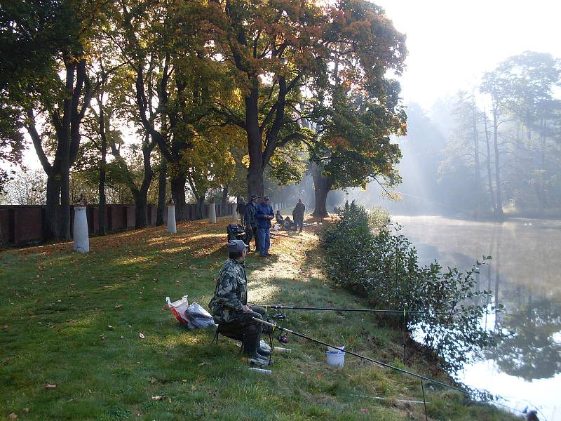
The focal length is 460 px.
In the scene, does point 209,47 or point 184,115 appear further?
point 184,115

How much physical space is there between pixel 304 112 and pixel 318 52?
10.5 feet

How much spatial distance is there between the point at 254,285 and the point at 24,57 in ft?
24.3

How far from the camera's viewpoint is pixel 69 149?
19594 mm

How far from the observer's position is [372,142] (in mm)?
16484

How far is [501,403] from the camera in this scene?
6.65 metres

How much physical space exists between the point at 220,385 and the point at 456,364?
5.76 m

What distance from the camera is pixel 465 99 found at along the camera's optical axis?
58.8 meters

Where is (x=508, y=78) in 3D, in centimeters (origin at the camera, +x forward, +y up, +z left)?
(5284, 1532, -2637)

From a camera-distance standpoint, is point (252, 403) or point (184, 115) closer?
point (252, 403)

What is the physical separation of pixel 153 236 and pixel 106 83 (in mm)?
9319

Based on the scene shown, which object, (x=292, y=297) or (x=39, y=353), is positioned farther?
(x=292, y=297)

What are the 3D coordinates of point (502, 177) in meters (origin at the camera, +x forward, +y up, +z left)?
(63.25, 4.52, -30.79)

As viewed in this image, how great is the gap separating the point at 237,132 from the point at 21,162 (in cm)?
1086

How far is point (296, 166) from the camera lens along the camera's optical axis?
966 inches

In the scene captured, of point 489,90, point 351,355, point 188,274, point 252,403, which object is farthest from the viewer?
point 489,90

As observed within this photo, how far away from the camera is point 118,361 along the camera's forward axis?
5.46m

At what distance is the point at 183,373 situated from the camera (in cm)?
527

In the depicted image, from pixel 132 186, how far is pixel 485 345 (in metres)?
26.1

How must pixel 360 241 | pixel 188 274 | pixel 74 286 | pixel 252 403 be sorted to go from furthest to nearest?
pixel 360 241 > pixel 188 274 > pixel 74 286 > pixel 252 403

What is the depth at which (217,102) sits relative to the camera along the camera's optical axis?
19156 millimetres

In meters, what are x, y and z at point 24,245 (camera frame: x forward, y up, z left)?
(20.52, -1.59, 11.53)

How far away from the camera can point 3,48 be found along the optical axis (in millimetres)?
9961
